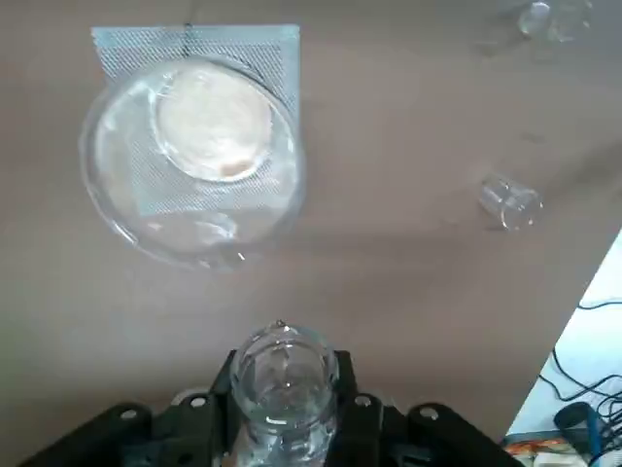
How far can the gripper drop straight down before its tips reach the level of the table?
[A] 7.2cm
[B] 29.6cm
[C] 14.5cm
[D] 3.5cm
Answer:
[B]
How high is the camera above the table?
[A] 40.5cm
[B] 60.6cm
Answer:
[A]
